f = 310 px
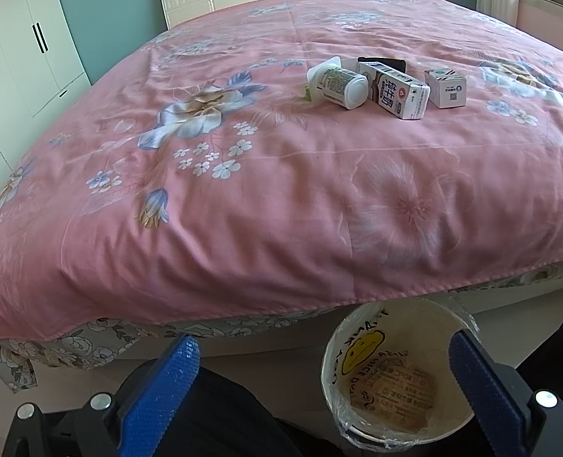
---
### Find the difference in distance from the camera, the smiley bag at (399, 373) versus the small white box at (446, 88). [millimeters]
273

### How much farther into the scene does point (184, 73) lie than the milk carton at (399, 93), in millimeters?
358

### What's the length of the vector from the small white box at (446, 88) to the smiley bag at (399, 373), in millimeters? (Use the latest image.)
597

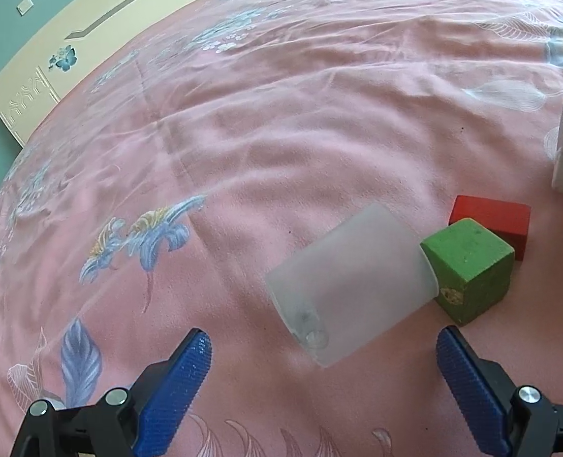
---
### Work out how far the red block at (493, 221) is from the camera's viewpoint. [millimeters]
117

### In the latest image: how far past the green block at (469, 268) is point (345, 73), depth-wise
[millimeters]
153

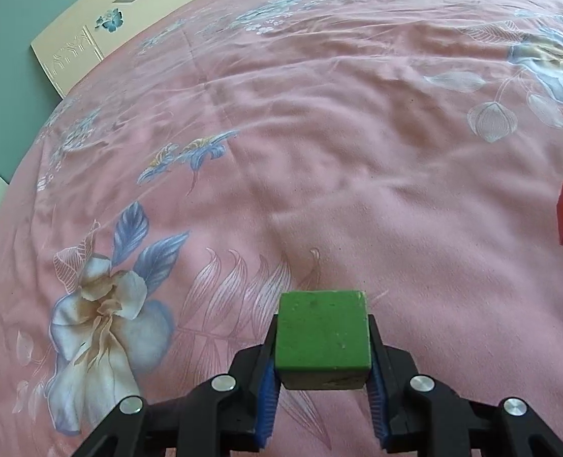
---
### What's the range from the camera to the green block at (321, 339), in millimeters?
91

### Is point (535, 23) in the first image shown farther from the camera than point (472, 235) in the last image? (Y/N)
Y

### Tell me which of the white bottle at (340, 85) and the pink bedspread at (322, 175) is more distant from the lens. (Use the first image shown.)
white bottle

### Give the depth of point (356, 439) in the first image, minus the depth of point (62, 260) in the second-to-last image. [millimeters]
73

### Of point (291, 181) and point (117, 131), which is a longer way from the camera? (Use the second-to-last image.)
point (117, 131)

